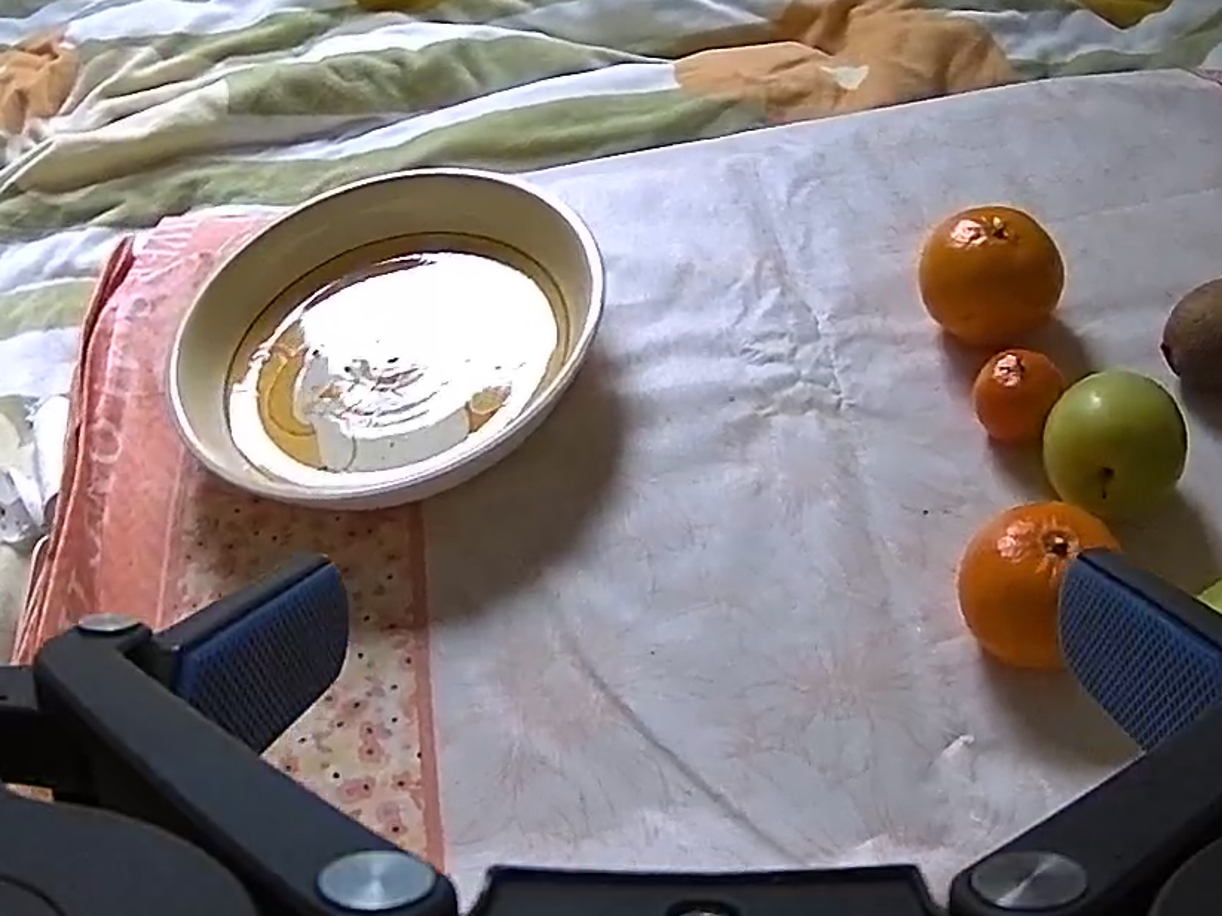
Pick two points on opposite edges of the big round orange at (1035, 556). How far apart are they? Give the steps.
Real size: about 5.5 cm
Edges: (989, 654), (1061, 502)
Apparent size = sqrt((1061 - 989)^2 + (654 - 502)^2) = 168 px
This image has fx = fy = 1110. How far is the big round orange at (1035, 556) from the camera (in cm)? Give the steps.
Depth = focal length * real size / apparent size = 1110 * 5.5 / 168 = 36.3 cm
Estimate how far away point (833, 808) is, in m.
0.326
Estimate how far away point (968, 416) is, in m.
0.437
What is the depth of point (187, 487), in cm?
43.9
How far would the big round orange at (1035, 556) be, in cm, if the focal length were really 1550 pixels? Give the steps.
Depth = focal length * real size / apparent size = 1550 * 5.5 / 168 = 50.7 cm
